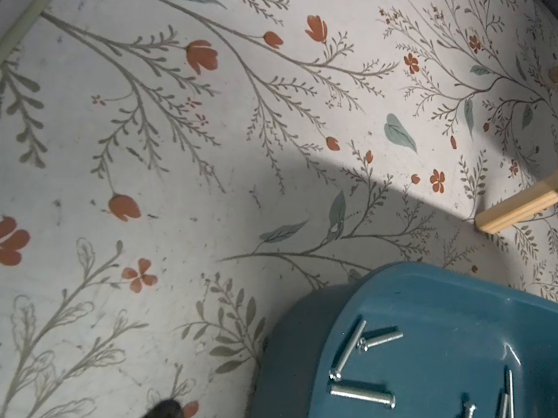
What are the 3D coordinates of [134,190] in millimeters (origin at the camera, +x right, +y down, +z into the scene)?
(-55, -8, 184)

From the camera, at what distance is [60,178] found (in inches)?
6.82

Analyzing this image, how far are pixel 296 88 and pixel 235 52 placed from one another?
0.035m

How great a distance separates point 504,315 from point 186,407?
18.9cm

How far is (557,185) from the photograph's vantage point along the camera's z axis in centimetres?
23.8

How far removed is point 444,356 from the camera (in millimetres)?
251

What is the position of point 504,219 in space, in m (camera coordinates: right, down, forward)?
(0.160, 0.008, 0.273)

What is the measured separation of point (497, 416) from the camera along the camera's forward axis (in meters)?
0.268

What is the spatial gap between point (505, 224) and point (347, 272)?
13.5 cm

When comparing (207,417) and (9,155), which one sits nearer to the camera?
(9,155)

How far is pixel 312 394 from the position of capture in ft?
0.457

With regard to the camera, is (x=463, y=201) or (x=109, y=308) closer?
(x=109, y=308)

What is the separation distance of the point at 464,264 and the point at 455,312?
4.3 cm

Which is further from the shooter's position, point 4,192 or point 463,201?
point 463,201

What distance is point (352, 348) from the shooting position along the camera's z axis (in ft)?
0.706

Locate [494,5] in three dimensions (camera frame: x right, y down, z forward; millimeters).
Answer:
(193, -173, 338)

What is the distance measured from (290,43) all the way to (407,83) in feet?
0.299

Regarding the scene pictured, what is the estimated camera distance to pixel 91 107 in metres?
0.180

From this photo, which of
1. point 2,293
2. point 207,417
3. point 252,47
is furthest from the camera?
point 252,47

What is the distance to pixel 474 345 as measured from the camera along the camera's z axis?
0.264m

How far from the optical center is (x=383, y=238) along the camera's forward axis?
0.245m

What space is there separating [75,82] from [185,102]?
0.133 ft

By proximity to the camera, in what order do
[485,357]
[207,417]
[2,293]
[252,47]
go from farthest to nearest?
1. [485,357]
2. [252,47]
3. [207,417]
4. [2,293]
